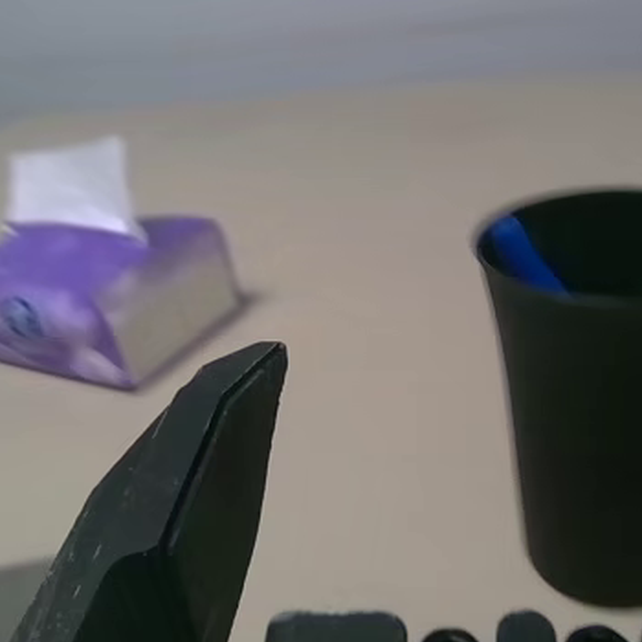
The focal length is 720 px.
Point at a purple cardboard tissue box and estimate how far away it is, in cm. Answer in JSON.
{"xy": [87, 305], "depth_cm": 35.4}
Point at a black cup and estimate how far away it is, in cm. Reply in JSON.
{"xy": [604, 507], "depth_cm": 20.6}
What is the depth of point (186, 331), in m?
0.401
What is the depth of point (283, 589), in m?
0.246
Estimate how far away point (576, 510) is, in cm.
21.1
